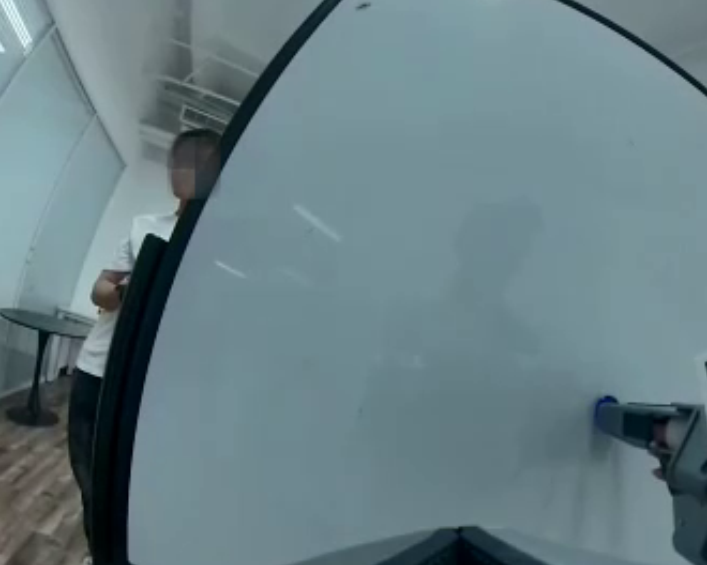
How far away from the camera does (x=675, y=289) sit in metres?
0.257

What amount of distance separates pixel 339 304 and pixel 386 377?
0.073m

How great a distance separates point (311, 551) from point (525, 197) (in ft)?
1.273

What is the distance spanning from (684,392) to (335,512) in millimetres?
397

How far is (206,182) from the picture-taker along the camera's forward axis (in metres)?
0.317

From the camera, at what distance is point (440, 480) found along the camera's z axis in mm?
231

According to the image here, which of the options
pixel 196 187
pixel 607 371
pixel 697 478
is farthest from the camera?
pixel 196 187

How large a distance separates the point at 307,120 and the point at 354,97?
0.054 meters

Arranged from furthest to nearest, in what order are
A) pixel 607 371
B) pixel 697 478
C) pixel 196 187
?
pixel 196 187
pixel 607 371
pixel 697 478

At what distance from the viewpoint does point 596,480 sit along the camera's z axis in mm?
213

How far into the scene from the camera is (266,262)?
0.292m

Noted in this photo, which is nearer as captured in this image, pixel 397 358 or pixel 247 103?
pixel 397 358

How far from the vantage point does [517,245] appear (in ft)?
0.920

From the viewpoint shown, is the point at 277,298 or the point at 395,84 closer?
the point at 277,298

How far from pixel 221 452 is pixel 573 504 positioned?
330mm

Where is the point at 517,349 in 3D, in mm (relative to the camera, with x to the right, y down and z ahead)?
(143, 56, 255)

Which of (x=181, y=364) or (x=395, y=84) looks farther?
(x=395, y=84)

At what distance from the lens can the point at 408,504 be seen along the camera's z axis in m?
0.228

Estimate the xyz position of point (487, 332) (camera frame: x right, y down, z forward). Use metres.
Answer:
(0.115, 0.041, 0.261)

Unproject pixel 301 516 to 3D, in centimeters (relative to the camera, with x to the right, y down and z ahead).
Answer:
(-5.5, 19.2, 23.4)

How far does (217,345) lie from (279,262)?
0.088m

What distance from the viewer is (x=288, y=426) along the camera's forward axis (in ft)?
0.835

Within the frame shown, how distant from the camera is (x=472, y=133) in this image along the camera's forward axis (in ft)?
1.035
